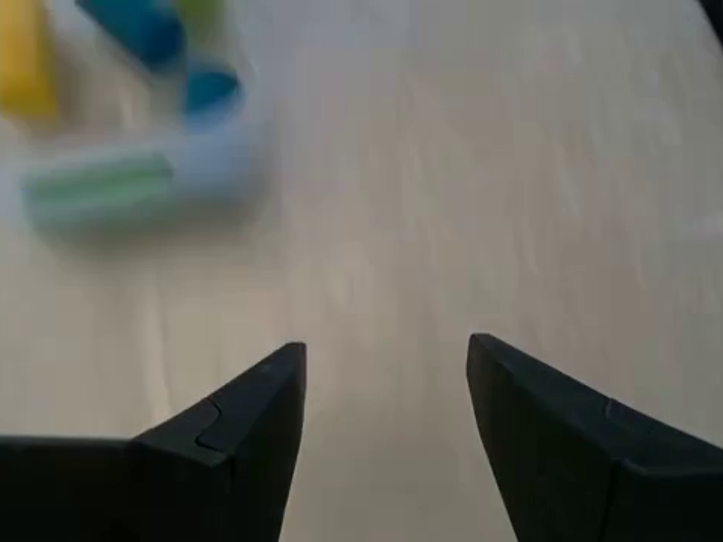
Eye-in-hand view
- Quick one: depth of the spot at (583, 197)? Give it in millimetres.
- 253 millimetres
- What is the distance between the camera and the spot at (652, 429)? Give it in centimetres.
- 6.7 centimetres
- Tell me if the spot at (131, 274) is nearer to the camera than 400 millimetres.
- yep
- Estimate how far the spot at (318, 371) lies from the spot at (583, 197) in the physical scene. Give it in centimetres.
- 15.8 centimetres
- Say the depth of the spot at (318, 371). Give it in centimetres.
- 21.7 centimetres
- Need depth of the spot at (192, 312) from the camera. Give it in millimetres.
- 221 millimetres
